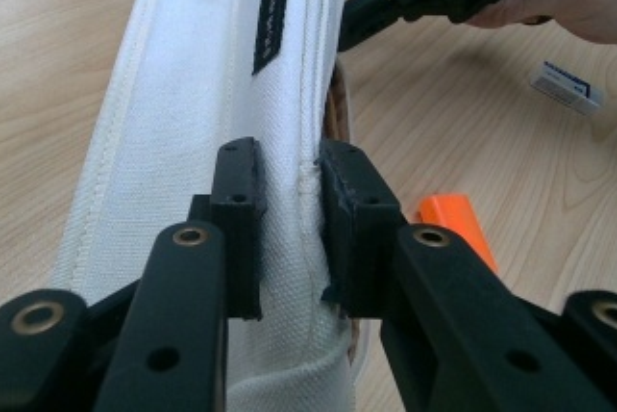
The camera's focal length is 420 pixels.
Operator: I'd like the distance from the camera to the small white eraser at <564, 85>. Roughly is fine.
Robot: 0.27 m
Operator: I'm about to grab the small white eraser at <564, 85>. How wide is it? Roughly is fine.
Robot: 0.02 m
